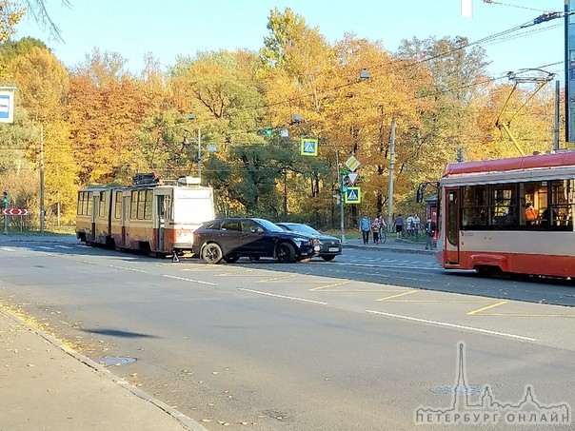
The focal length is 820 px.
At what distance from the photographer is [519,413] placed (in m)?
7.11

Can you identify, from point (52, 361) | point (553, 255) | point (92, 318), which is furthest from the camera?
point (553, 255)

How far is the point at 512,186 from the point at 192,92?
5009 cm

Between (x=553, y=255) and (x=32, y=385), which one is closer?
(x=32, y=385)

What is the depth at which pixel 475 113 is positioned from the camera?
207 ft

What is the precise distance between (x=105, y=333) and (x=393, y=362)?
495cm

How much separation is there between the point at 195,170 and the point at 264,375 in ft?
179

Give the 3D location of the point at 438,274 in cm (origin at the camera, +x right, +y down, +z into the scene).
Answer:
(431, 168, 2338)

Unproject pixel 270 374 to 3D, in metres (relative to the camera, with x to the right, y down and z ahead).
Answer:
(-0.19, 1.77, 9.14)

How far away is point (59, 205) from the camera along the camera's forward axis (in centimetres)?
7175

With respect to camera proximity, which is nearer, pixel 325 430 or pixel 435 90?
pixel 325 430

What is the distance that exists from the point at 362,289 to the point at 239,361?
8.75 m

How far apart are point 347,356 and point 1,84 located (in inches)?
403

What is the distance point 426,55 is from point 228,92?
55.1 feet

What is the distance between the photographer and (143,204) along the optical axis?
114 ft

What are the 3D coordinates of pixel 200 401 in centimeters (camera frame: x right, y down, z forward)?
(-83, 179, 784)

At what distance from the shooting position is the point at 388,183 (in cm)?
5553

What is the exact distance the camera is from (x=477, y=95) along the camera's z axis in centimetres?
6850

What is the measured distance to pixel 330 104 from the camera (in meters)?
59.0

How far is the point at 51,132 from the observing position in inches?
2675

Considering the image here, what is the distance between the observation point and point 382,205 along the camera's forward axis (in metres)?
60.6

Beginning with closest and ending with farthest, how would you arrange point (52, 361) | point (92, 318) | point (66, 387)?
point (66, 387)
point (52, 361)
point (92, 318)

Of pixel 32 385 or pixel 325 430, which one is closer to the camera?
pixel 325 430
